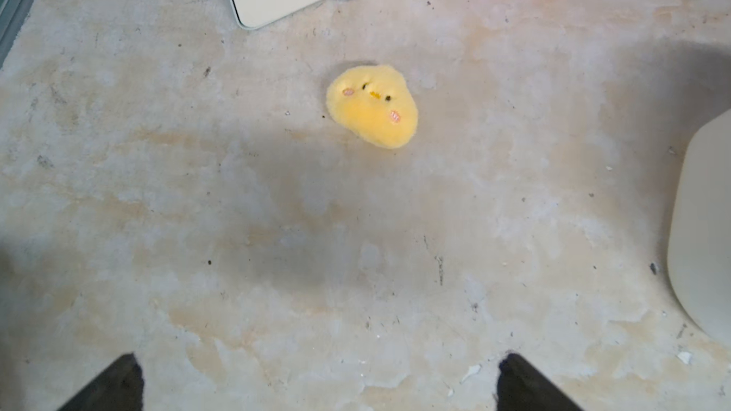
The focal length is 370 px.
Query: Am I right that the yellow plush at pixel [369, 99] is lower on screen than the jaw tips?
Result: no
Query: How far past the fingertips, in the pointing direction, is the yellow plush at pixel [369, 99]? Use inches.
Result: 7 in
